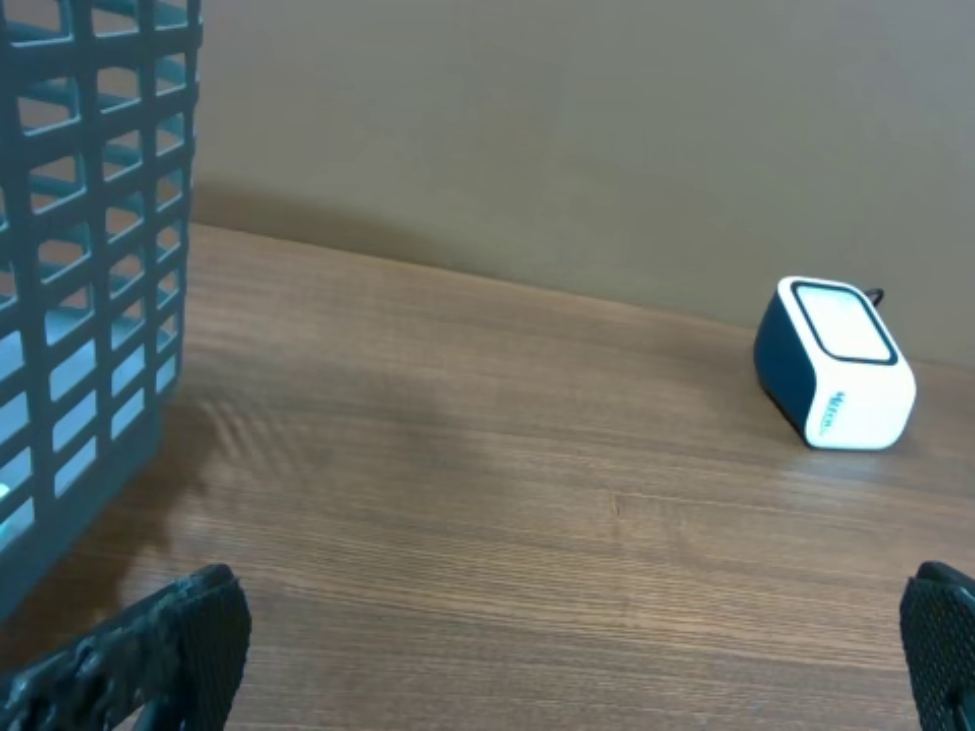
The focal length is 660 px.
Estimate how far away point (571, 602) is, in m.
0.314
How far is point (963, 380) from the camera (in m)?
0.662
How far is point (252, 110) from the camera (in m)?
0.541
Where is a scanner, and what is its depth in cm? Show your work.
Pixel: (835, 362)
Endpoints: (780, 283), (880, 450)
Apparent size = sqrt((880 - 780)**2 + (450 - 283)**2) = 195 px
True size ~ 14.7 cm
Depth = focal length * true size / apparent size = 660 * 14.7 / 195 = 49.8 cm
